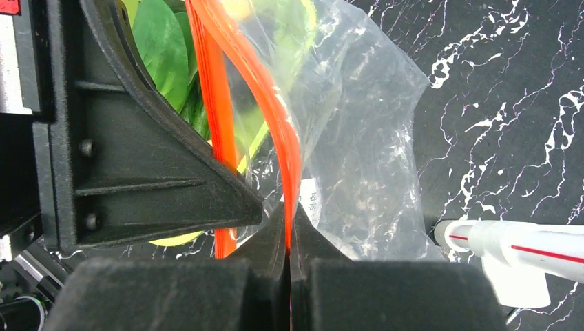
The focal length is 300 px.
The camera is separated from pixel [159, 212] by 0.13 metres.
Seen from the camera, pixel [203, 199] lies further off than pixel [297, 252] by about 0.05 metres.
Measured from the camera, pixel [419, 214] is 0.37 metres away.
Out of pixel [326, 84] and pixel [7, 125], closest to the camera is pixel [7, 125].
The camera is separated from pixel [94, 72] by 0.11 metres.
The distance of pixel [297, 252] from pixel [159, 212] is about 0.08 metres.
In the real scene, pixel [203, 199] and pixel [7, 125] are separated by 0.07 metres, point to point.
